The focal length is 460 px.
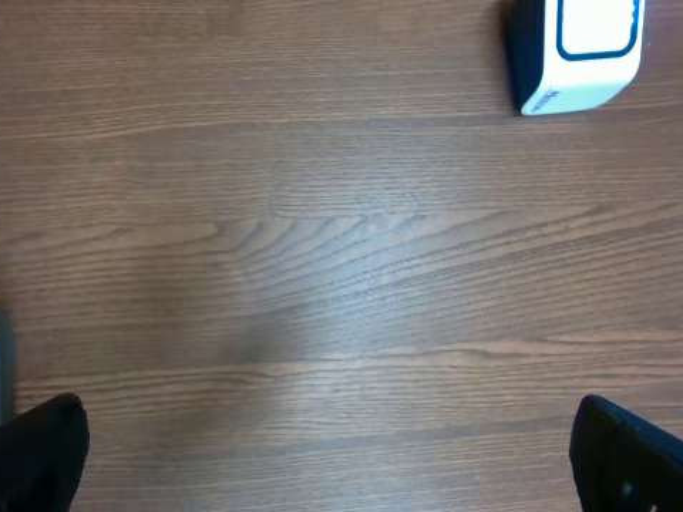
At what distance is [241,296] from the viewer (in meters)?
0.397

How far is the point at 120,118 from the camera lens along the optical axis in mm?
397

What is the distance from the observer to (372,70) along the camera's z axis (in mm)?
432

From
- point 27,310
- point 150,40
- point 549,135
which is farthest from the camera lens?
point 549,135

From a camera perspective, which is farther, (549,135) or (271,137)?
(549,135)

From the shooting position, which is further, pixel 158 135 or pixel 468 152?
pixel 468 152

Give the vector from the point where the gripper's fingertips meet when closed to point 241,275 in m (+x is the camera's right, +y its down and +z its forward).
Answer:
(-0.082, -0.017, 0.304)

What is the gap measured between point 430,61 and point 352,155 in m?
0.120

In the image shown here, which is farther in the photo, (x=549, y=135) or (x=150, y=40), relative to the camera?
(x=549, y=135)

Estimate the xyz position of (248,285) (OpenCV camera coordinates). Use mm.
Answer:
(-81, 25, 399)

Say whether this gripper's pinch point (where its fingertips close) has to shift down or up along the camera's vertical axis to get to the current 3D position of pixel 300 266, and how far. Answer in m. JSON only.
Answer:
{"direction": "up", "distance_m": 0.025}

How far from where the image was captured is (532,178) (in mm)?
443

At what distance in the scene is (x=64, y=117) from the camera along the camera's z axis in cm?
39.1

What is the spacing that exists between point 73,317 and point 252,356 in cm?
15.4

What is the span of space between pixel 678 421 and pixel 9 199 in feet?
2.080

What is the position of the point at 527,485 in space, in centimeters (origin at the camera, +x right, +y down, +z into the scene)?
(16.5, 20.5, 41.6)

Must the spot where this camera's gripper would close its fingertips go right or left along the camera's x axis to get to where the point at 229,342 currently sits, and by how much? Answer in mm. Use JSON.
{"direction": "left", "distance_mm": 91}

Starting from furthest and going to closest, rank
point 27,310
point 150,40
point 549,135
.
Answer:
point 549,135 > point 150,40 > point 27,310

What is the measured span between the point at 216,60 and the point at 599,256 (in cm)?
40.0

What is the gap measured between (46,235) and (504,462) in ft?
1.462

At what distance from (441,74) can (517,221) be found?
0.155 m

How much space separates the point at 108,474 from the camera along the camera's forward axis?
0.370 metres

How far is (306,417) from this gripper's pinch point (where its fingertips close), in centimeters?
31.9

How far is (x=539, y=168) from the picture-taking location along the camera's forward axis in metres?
0.445

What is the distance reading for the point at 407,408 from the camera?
1.338ft

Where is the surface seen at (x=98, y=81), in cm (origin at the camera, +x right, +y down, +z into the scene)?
(-21.4, -15.4, 39.7)

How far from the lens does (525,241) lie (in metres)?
0.437
